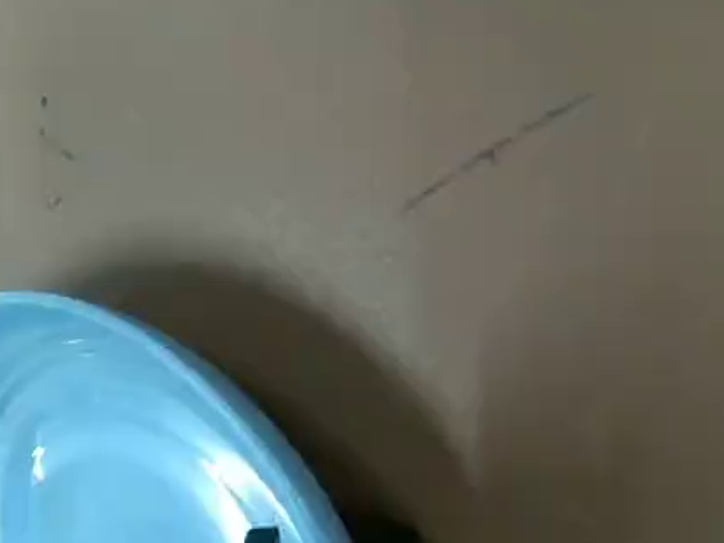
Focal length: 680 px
Input: Is the spot at pixel [684, 267] at a shallower depth than the blue plate at pixel [57, 477]?
Output: yes
Input: Which is closer: the spot at pixel [253, 146], the spot at pixel [498, 7]?
Output: the spot at pixel [498, 7]
Input: Depth estimate for the spot at pixel [601, 394], please.
Output: approximately 13.0 cm
Input: Next: the spot at pixel [645, 361] or the spot at pixel [13, 405], which is closer to the camera?
Output: the spot at pixel [645, 361]
Input: dist the spot at pixel [601, 394] to the blue plate at pixel [57, 477]?
Output: approximately 16.5 cm
Input: Could you tell me how far apart the spot at pixel [645, 361] and the spot at pixel [716, 515] really are?
Output: approximately 3.1 cm
